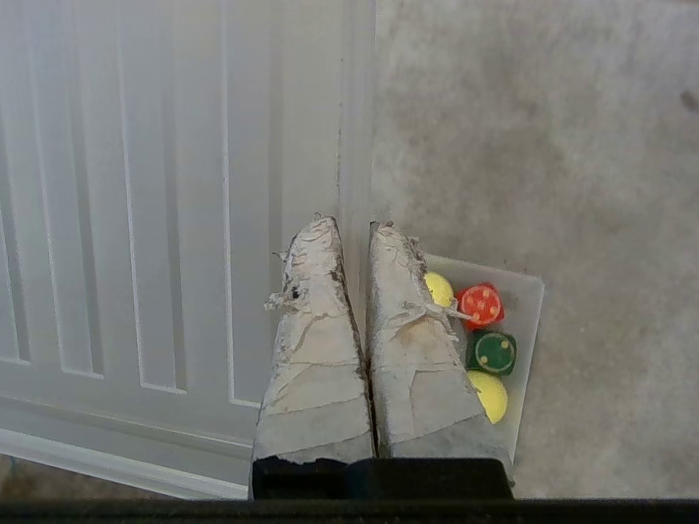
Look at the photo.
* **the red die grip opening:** 5.1 centimeters
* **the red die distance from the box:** 6.1 centimeters
